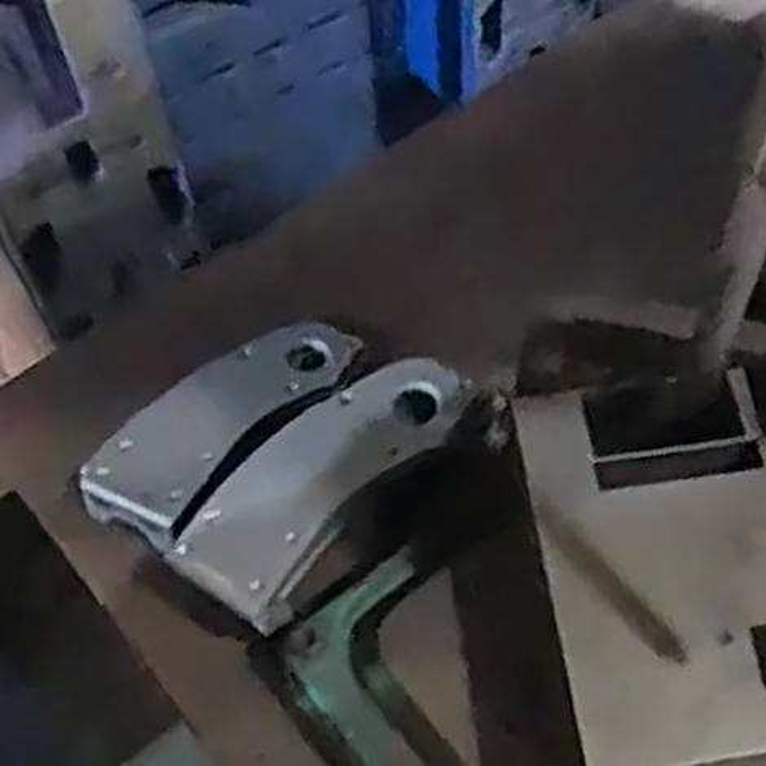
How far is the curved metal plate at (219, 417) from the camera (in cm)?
71.0
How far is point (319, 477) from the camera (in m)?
0.626
